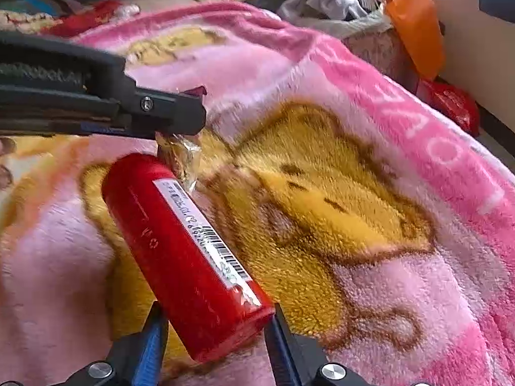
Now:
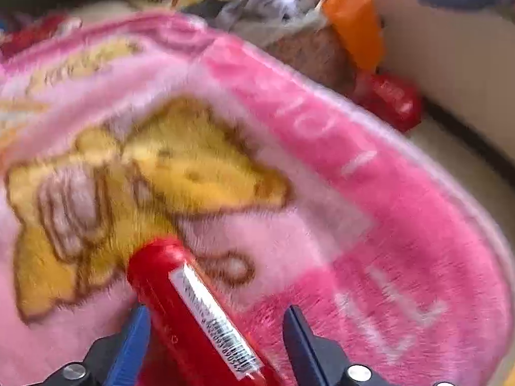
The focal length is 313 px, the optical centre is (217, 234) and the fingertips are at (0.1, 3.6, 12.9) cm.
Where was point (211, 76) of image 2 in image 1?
[327, 79]
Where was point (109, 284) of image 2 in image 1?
[251, 344]
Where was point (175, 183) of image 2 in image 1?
[319, 213]
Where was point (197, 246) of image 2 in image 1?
[359, 299]
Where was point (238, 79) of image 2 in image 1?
[358, 87]
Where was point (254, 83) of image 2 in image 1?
[377, 93]
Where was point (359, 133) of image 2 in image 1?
[484, 164]
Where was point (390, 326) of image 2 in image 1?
out of view
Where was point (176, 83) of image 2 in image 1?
[286, 83]
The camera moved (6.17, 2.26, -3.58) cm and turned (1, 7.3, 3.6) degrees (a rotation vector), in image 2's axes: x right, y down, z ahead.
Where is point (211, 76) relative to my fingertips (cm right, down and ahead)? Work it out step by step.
Same point in image 1: (327, 79)
Lens distortion: too large to triangulate
Estimated depth: about 28.0 cm
Right of the camera: about -0.6 cm
Down from the camera: about -15.7 cm
Offset = (right, down, depth) - fingertips = (-0.6, -15.7, 28.0) - (0.1, 3.6, 12.9) = (-0.7, -19.3, 15.1) cm
Between the fingers? no
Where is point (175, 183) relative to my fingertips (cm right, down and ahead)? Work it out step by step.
Same point in image 1: (319, 213)
Lens distortion: small
Corrected for the turn = (319, 213) rotated by (-1, -7.3, -3.6) degrees = (275, 214)
Parallax in x = 275 - 175 = 100 px
Pixels from centre = 275 - 217 = 58 px
Depth = (focal length * move right - pixels from centre * move ahead) / parallax = (313 * 6.17 - 58 * (-3.58)) / 100 = (1931.21 - (-207.64)) / 100 = 2138.85 / 100 = 21.4 cm
Right of the camera = (x - centre x) * depth / focal length = (175 - 217) * 21.4 / 313 = -2.9 cm
Down from the camera = (y - centre y) * depth / focal length = (183 - 234) * 21.4 / 313 = -3.5 cm
Offset = (right, down, depth) - fingertips = (-2.9, -3.5, 21.4) - (0.1, 3.6, 12.9) = (-3.0, -7.1, 8.5) cm
Between the fingers? no
